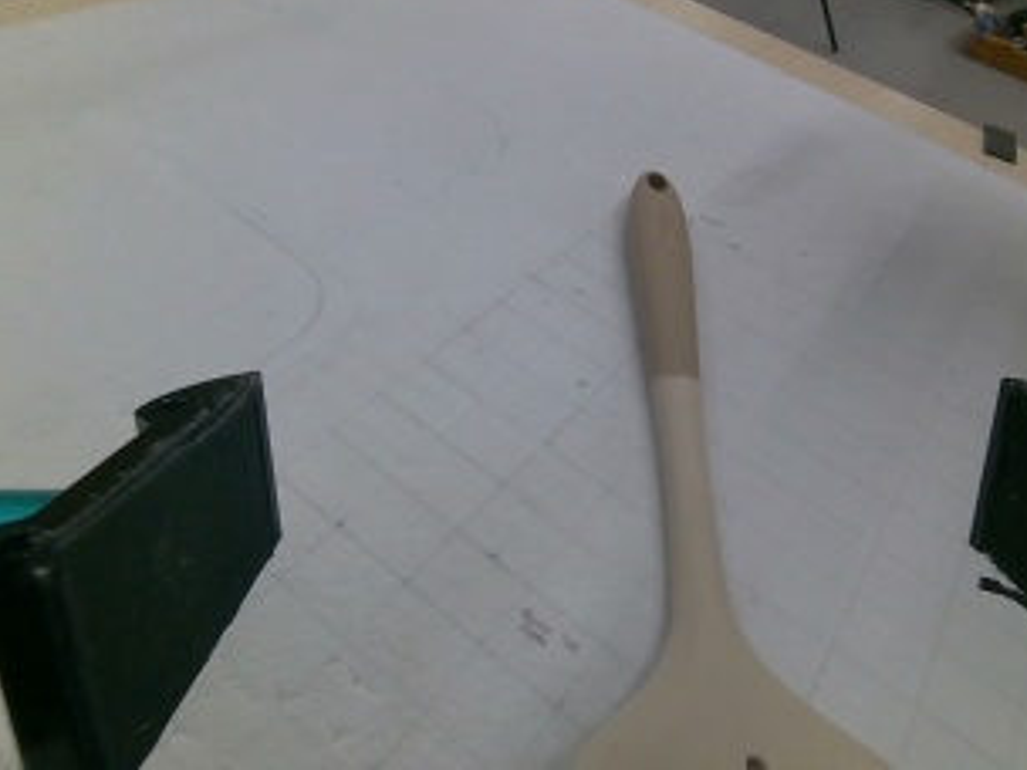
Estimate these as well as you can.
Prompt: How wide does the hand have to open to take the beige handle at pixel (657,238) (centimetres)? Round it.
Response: 2 centimetres

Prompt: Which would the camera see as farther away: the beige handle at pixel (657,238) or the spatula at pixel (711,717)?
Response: the beige handle

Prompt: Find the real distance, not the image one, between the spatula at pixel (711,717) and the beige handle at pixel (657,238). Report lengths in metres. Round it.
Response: 0.17 metres

